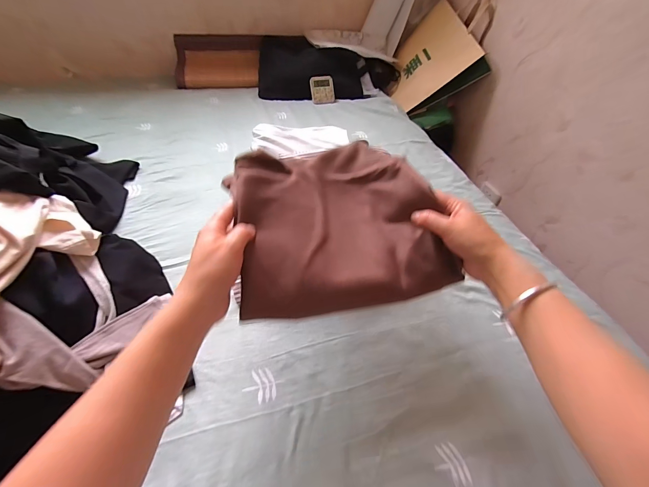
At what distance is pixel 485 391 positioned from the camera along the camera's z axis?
0.422 m

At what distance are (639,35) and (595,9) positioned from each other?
0.412 ft

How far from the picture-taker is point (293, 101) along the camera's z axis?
3.376ft

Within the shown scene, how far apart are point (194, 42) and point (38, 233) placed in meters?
1.016

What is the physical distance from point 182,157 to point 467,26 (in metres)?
0.969

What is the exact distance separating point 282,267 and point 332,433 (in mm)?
213

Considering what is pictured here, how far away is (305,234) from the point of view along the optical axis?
379mm

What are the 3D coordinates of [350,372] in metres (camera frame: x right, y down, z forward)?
(0.035, 0.177, 0.437)

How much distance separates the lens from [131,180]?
27.34 inches

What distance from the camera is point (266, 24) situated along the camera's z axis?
1.215 metres

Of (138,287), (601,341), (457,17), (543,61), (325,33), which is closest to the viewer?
(601,341)

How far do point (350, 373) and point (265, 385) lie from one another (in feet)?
0.373

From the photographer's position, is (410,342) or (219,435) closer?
(219,435)

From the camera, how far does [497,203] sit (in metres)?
1.038

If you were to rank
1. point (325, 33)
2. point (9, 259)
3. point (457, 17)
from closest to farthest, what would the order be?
1. point (9, 259)
2. point (457, 17)
3. point (325, 33)

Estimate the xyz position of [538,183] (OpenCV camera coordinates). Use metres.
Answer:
(0.611, -0.172, 0.909)

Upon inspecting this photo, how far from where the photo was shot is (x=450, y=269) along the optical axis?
1.293ft

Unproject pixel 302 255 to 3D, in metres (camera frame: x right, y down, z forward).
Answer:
(-0.025, 0.013, 0.360)

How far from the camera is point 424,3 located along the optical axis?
1129mm

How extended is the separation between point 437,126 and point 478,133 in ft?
0.458

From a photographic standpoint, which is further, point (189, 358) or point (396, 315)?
point (396, 315)

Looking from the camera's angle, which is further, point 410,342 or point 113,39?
point 113,39

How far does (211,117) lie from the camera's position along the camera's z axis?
0.949 m
